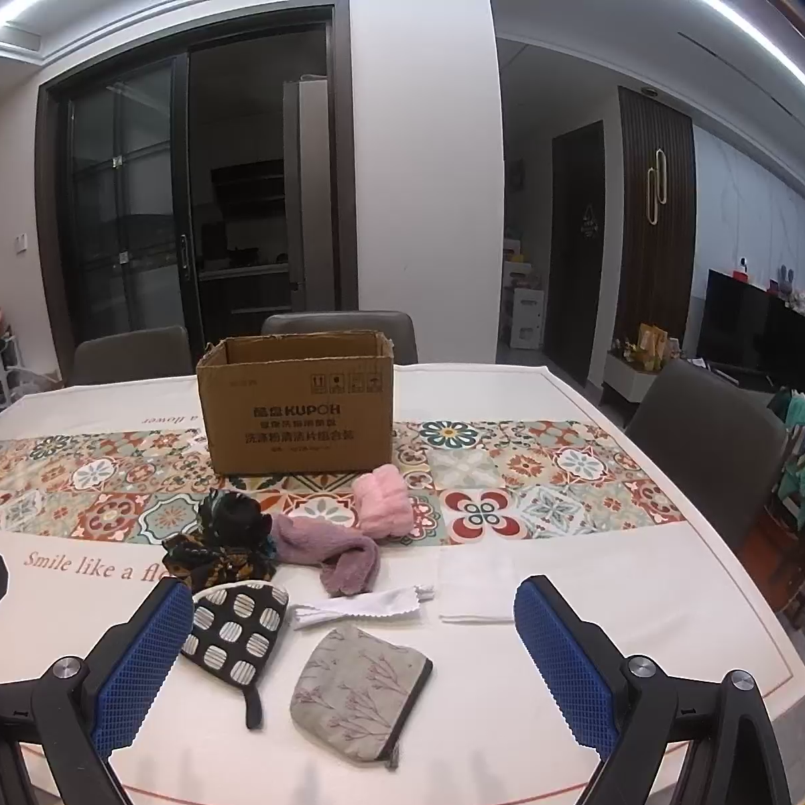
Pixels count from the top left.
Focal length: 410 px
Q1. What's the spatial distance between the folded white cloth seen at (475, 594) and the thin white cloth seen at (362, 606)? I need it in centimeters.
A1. 10.4 cm

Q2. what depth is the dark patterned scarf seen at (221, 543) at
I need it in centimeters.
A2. 36.5 cm

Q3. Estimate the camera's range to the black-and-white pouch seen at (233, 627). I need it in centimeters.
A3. 29.6 cm

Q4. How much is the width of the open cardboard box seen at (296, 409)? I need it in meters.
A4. 0.232 m

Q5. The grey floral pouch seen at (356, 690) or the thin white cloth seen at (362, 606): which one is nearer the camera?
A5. the grey floral pouch

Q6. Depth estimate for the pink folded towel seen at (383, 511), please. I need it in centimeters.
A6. 40.2 cm

